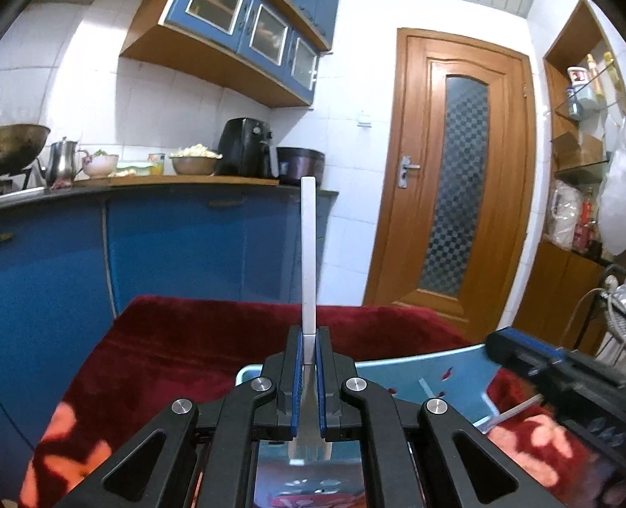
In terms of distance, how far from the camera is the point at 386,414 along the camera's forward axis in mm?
63

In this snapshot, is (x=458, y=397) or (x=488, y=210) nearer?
(x=458, y=397)

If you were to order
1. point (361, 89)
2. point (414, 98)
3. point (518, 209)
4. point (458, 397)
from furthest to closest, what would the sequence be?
point (361, 89)
point (414, 98)
point (518, 209)
point (458, 397)

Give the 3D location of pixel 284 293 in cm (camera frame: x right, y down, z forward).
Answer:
(-13.5, 18.6, 119.1)

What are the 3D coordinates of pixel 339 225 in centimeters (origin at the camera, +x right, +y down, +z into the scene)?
(15.7, -16.6, 150.7)

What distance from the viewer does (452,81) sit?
3.493ft

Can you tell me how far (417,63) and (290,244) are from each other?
1299mm

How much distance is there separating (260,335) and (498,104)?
1601 mm

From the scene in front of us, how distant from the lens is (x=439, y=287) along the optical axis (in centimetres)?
134.6

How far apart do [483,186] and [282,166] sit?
108.4cm

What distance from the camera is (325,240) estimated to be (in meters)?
1.535

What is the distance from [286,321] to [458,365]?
0.270 m

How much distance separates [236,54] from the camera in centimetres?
76.4

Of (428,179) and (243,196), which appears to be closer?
(243,196)

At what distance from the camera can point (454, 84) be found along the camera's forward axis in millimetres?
1066

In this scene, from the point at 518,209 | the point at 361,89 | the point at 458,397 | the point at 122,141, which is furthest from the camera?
the point at 361,89

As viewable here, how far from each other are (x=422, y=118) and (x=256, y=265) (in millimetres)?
1168

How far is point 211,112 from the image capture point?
1.102 metres

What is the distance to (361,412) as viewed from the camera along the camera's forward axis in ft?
0.219

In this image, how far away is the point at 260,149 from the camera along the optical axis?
1039mm

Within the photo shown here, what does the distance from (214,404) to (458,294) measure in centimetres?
152.6

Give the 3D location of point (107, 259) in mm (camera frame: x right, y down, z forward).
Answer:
(-418, 5, 404)

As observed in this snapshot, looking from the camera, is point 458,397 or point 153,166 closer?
point 458,397
